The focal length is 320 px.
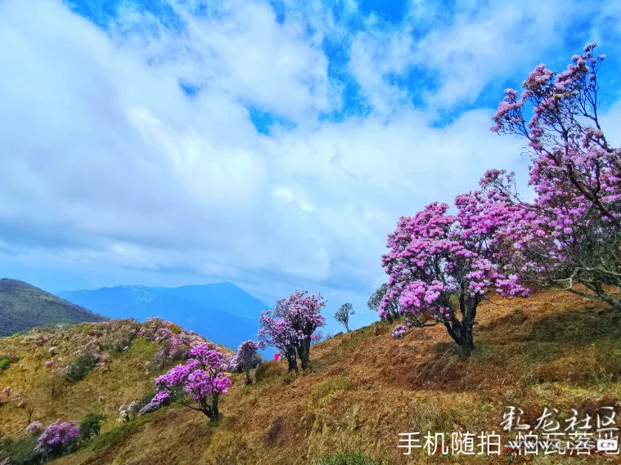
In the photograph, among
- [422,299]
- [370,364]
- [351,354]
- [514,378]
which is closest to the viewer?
[514,378]

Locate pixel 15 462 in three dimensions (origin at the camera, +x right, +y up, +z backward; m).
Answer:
(-19.50, -15.23, -21.14)

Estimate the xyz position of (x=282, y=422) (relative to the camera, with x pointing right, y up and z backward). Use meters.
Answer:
(-1.16, -7.83, -13.35)

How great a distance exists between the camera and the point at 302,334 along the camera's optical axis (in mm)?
22051

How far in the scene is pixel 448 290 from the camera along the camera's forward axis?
12.8m

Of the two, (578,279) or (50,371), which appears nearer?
(578,279)

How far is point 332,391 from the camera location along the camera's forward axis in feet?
48.9

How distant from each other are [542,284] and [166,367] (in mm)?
36536

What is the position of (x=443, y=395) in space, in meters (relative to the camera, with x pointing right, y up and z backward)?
(4.44, -5.46, -10.89)

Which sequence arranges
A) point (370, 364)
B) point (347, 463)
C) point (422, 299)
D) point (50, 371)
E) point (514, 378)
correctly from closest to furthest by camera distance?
point (347, 463) < point (514, 378) < point (422, 299) < point (370, 364) < point (50, 371)

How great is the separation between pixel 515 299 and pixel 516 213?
1042 cm

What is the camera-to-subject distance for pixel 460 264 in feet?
43.4

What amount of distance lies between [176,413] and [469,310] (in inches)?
772

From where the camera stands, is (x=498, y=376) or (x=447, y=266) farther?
(x=447, y=266)

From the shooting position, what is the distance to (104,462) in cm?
1684

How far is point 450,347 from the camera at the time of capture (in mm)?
15116

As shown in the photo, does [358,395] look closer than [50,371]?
Yes

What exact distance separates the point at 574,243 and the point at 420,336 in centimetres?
1132

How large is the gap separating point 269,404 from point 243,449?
4.23 meters

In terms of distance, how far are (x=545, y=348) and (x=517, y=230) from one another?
14.4 feet

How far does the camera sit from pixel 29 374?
3531 centimetres

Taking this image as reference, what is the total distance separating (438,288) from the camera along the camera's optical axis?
1244 cm

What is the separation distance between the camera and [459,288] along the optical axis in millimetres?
12677
